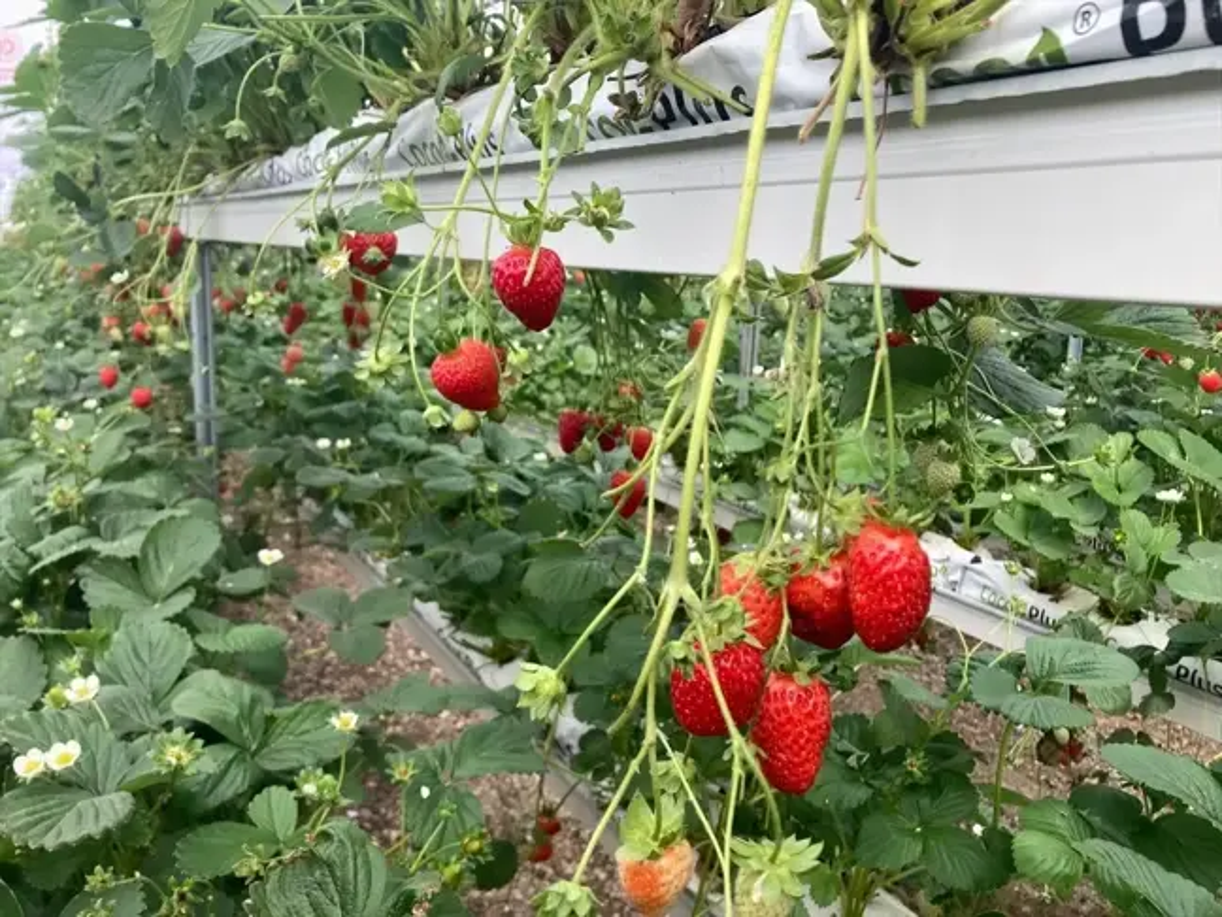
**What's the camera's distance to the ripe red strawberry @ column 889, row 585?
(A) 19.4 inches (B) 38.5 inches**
(A) 19.4 inches

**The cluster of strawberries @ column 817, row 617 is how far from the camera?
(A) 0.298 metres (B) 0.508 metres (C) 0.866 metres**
(B) 0.508 metres

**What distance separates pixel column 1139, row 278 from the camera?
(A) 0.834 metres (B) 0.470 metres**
(B) 0.470 metres

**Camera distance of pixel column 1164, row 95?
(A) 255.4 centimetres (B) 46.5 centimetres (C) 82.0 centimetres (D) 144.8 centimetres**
(B) 46.5 centimetres

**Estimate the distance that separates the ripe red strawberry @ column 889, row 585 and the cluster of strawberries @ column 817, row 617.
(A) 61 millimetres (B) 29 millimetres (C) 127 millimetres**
(B) 29 millimetres

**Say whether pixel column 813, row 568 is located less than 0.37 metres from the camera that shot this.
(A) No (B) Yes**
(A) No

